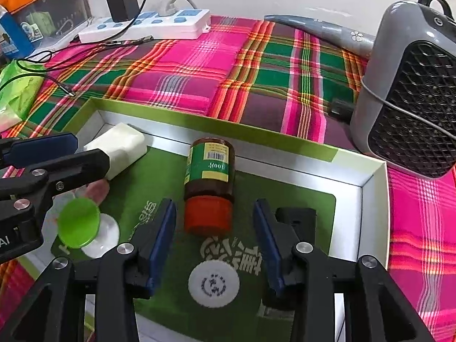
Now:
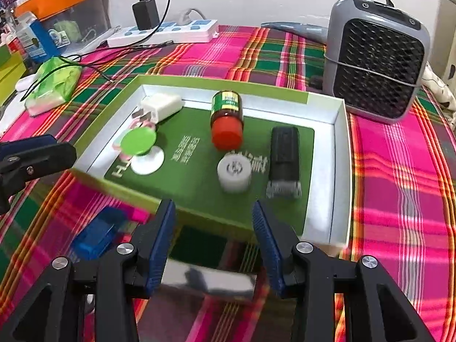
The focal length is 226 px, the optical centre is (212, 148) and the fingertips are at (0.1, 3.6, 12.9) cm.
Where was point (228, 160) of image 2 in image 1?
[205, 271]
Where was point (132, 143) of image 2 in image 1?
[71, 224]
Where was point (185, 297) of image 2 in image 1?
out of view
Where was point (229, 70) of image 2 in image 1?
[219, 85]
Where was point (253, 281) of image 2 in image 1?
out of view
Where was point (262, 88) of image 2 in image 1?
[266, 135]
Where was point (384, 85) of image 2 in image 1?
[437, 140]
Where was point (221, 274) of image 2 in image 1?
out of view
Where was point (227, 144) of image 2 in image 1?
[207, 234]
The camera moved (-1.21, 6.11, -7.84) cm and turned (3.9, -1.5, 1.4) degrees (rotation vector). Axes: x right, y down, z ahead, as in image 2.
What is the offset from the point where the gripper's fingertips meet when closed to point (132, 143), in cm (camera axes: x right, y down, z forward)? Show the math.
Same point in image 1: (71, 224)
Lens distortion: too large to triangulate
Depth by eye ≈ 18.8 cm
Right of the camera ≈ -6.9 cm
Down from the camera ≈ -0.5 cm
From the fingertips = (right, down, depth) - fingertips = (-6.9, -0.5, 18.8) - (0.1, 3.6, 12.9) = (-7.0, -4.1, 5.9) cm
Between the fingers? no
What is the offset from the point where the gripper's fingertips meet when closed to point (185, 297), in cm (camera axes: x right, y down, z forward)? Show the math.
Same point in image 1: out of view, so can't triangulate
Depth by eye ≈ 12.9 cm
Right of the camera ≈ -1.8 cm
Down from the camera ≈ 10.1 cm
From the fingertips = (right, down, depth) - fingertips = (-1.8, 10.1, 12.9) - (0.1, 3.6, 12.9) = (-1.9, 6.5, 0.0) cm
Between the fingers? no
